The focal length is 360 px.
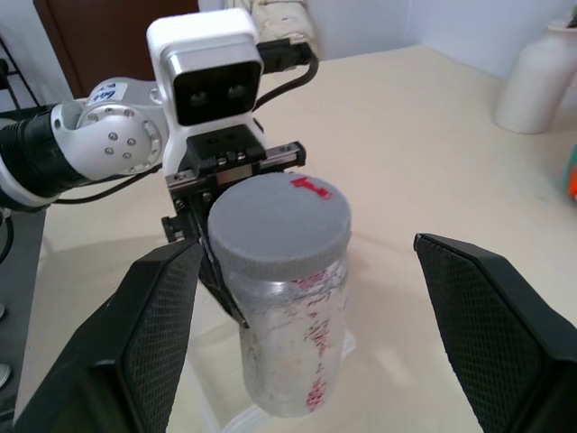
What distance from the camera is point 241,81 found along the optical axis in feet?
0.545

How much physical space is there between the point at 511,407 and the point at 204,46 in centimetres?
15.8

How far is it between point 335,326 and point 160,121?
0.188 m

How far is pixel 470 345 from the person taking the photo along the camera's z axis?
0.076 m

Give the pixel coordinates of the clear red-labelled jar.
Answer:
(286,346)

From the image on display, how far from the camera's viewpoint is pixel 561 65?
474mm

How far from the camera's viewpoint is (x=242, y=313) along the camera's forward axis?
0.128 metres

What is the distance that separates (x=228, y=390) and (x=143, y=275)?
0.696 ft

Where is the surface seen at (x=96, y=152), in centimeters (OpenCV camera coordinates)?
(-12.7, -4.2, 24.4)

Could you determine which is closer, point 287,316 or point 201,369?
point 287,316

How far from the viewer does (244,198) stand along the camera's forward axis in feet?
0.424

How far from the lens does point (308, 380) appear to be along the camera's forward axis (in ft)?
0.476

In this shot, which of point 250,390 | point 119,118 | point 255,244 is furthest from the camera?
point 119,118

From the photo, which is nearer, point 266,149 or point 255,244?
point 255,244

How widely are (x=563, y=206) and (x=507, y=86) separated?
0.227m

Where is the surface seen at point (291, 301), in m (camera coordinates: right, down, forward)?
(0.003, 0.028, 0.115)

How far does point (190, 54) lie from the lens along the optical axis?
0.497 feet

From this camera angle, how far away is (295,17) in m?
1.296
